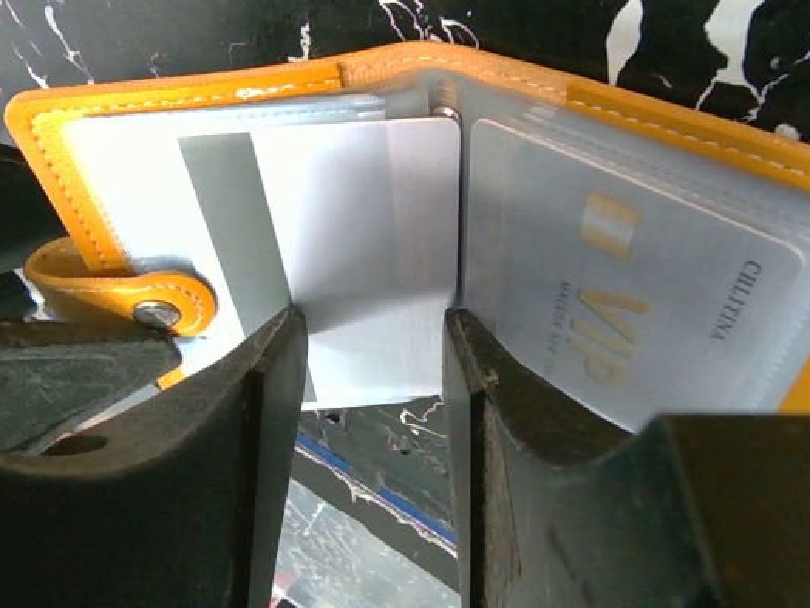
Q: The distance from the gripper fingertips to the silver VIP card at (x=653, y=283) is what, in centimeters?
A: 6.5
